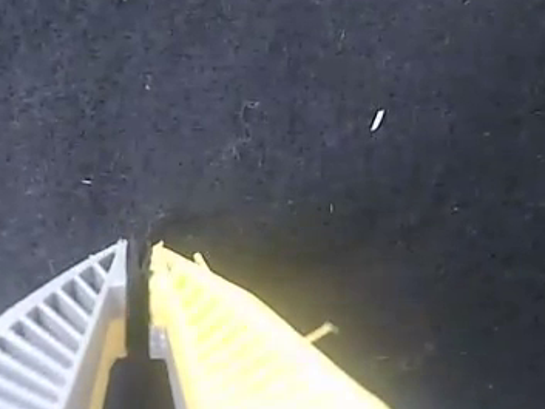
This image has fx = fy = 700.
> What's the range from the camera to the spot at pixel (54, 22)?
13.5 cm
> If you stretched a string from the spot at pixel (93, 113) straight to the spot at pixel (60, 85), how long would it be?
0.9 cm
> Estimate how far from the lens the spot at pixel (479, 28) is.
14.3 cm
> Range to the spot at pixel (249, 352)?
10.1 cm
